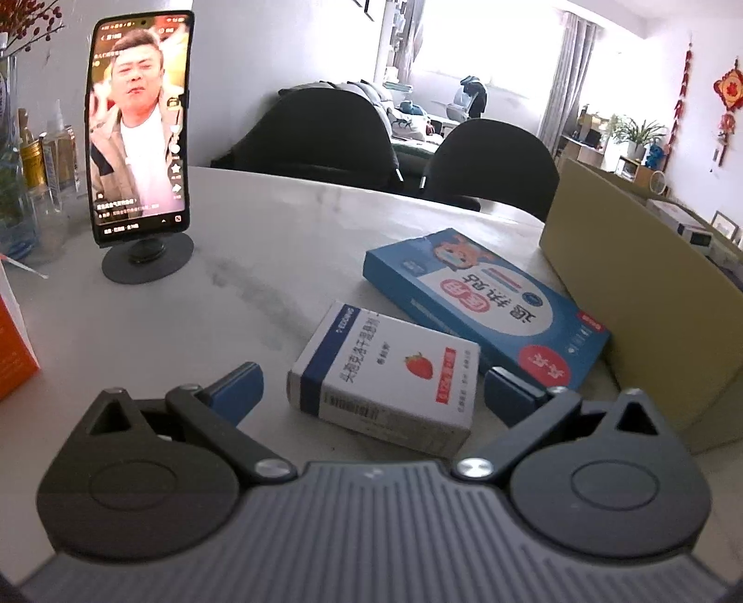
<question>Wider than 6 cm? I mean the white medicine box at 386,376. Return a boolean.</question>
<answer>true</answer>
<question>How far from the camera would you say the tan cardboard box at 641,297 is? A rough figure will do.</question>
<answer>8 in</answer>
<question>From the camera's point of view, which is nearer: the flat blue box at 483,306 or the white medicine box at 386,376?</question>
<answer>the white medicine box</answer>
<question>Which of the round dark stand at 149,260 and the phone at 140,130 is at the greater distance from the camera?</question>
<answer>the round dark stand</answer>
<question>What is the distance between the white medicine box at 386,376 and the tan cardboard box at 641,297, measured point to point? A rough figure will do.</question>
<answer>7 in</answer>
